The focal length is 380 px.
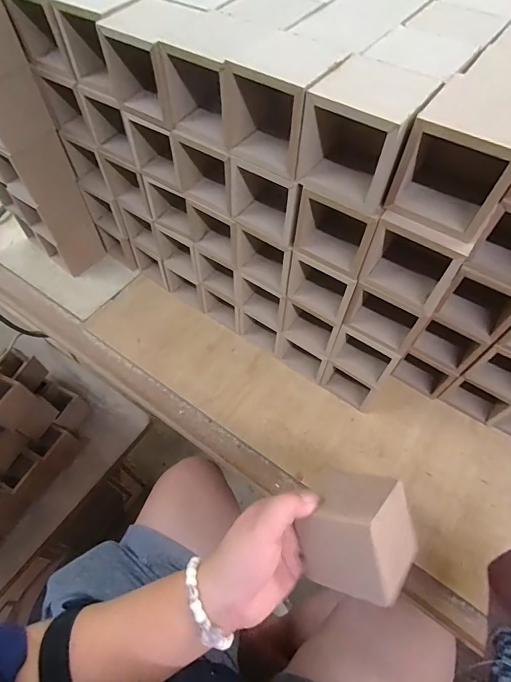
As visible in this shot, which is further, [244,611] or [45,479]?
[45,479]

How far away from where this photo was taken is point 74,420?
2.254 feet

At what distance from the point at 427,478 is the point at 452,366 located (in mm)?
122

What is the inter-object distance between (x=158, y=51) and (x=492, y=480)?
49.5 centimetres

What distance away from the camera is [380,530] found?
0.811 ft

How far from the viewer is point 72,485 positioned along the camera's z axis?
647mm

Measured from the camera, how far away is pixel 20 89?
1.253ft

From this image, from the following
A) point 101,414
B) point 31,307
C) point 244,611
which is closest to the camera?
point 244,611

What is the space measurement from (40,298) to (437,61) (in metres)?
0.519

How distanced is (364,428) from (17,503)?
22.00 inches

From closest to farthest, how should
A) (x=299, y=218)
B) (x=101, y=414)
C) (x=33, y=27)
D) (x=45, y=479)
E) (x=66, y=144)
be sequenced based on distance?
(x=299, y=218) → (x=33, y=27) → (x=66, y=144) → (x=45, y=479) → (x=101, y=414)

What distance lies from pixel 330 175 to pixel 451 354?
0.785 feet

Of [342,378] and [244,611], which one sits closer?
[244,611]

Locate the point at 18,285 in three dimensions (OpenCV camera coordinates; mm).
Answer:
(-343, -79, 546)

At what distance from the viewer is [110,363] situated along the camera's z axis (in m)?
0.487

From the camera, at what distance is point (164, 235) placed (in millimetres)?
463

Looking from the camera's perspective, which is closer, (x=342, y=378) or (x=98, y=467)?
(x=342, y=378)

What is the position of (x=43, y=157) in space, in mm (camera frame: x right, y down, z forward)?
(-239, -204, 432)

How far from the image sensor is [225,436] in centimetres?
43.5

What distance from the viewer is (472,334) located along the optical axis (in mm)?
363

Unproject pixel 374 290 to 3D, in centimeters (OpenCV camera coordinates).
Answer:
(9.6, -4.0, 31.4)

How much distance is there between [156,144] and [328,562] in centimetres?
40.6

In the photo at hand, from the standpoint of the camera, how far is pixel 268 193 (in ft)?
1.174
